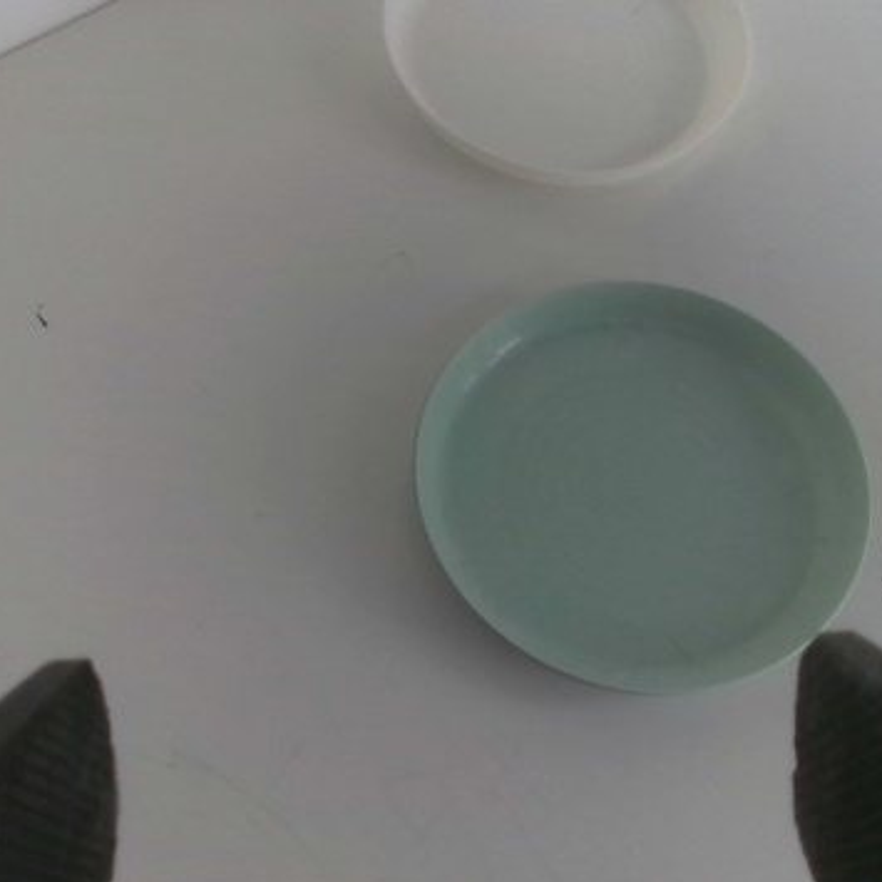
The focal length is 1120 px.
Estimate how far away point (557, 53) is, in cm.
62.8
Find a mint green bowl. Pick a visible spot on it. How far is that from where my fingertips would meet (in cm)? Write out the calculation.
Where the fingertips would meet: at (461, 740), depth ~ 11.9 cm
Mint green bowl: at (642, 470), depth ~ 48.9 cm
Ahead = object depth - fingertip depth = 48.9 - 11.9 = 37.0 cm
Right of the fingertips ~ 9.1 cm
Down from the fingertips ~ -2.1 cm
Straight-line distance = sqrt(ahead**2 + right**2 + down**2) = sqrt(37.0**2 + 9.1**2 + (-2.1)**2) = 38.2 cm
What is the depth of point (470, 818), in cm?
42.0
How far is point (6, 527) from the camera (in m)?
0.47
